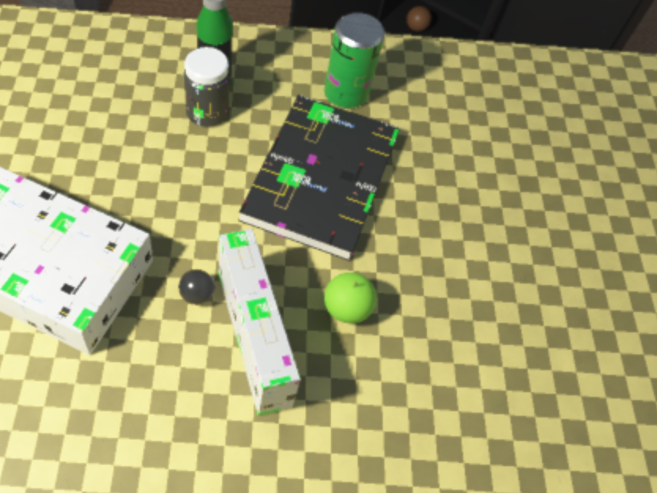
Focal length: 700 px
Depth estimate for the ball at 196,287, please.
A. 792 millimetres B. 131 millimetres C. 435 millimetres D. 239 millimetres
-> A
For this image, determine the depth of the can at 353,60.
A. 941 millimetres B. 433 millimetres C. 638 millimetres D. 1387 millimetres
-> A
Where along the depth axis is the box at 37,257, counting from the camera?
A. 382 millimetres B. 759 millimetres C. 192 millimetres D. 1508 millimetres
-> B
